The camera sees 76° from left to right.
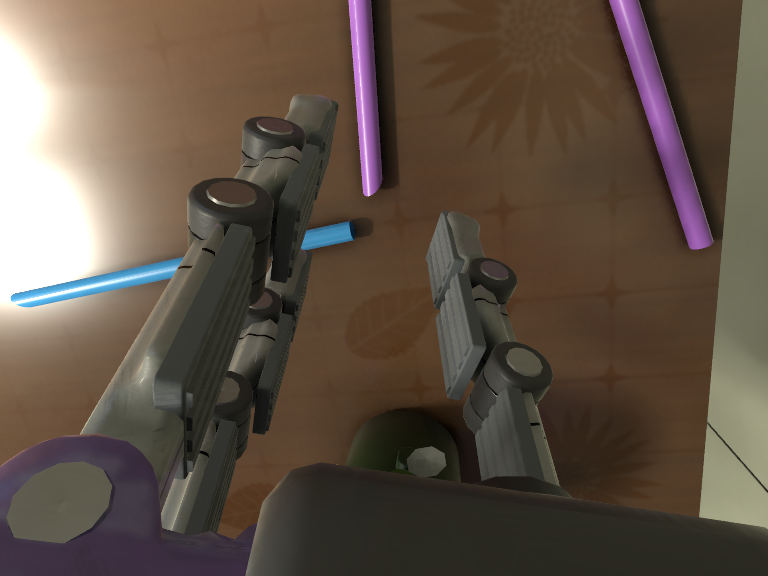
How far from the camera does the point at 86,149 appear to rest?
0.932 ft

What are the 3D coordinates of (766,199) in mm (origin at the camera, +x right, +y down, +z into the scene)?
(377, -87, 485)

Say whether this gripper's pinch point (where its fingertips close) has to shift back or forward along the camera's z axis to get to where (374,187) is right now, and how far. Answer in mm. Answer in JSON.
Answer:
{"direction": "forward", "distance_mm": 108}

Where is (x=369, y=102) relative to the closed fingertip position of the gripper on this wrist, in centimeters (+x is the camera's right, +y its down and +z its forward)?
(-0.5, -8.3, 9.5)

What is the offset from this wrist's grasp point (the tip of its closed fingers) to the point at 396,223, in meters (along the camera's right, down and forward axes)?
(0.010, -0.026, 0.124)

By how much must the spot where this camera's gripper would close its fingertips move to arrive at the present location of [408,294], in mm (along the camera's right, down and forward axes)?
(17, 14, 137)

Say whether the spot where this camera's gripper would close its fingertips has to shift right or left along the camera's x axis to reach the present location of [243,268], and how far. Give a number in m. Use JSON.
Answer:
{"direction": "left", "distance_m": 0.020}

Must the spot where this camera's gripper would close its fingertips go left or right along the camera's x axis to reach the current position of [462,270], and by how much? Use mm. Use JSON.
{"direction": "right", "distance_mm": 26}

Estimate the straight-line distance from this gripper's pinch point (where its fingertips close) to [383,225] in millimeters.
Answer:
127

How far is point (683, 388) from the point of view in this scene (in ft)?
0.95

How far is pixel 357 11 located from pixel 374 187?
0.274ft

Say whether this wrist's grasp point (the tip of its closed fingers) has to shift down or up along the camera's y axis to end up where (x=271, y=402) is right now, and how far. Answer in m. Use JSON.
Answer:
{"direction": "down", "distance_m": 0.041}

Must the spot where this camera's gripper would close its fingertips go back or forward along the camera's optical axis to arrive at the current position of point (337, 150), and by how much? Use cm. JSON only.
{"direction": "forward", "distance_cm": 11.4}

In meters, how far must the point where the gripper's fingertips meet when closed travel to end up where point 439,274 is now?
0.02

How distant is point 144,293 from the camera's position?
0.31m

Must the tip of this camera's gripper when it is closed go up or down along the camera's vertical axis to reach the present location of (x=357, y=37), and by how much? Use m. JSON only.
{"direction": "up", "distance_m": 0.112}

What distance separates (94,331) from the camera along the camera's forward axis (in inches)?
12.74

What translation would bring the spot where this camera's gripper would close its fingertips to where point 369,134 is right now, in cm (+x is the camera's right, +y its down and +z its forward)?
(-0.5, -6.9, 10.0)
